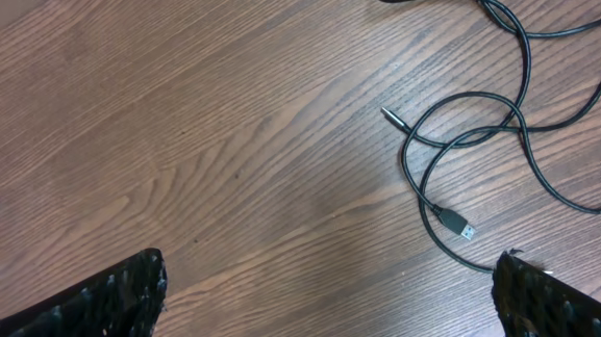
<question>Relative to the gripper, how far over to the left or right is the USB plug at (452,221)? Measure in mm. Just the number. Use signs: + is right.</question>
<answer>112</answer>
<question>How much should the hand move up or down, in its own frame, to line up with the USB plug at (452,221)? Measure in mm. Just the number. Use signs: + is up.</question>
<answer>-129</answer>
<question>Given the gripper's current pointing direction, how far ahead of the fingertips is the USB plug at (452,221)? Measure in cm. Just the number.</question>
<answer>18.8</answer>
